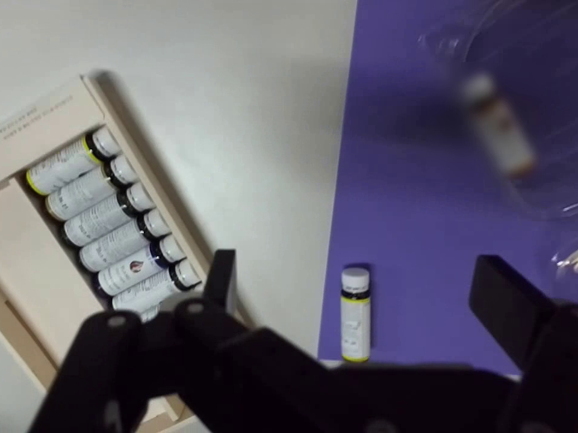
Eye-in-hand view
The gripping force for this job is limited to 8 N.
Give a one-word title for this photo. Bottles
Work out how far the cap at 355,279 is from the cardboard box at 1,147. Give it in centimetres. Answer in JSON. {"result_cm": 28.6}
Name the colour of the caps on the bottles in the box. White
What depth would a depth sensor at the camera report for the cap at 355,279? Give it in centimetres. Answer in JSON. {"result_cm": 35.3}
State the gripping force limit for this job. The gripping force limit is 8 N.
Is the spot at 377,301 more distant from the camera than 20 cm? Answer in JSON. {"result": true}
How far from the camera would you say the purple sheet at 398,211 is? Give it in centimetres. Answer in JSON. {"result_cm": 36.2}
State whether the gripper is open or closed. The gripper is open.
